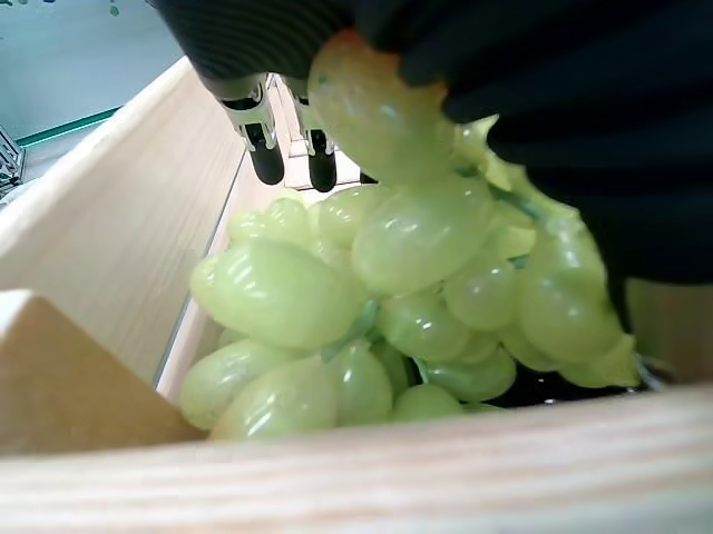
Identify whichever of the spot at column 539, row 292 and the spot at column 172, row 323 lies farther from the camera. -> spot at column 172, row 323
how far is it the spot at column 160, row 364 to the spot at column 539, row 292
(Unit: centimetres) -> 13.1
What's the camera's distance to the spot at column 459, row 272? (Unit: centimetres) -> 10.7
Need depth of the spot at column 115, row 270 from the camera. (Unit: centimetres) -> 12.0
Tell me the distance from the viewpoint to the spot at column 650, row 283. (Unit: centimetres) -> 6.3
How far off is the spot at column 498, row 503 from the spot at column 115, row 270? (Unit: centimetres) -> 13.1
Looking at this photo, what's the depth of the spot at column 160, row 364? (Unit: centimetres) -> 13.1
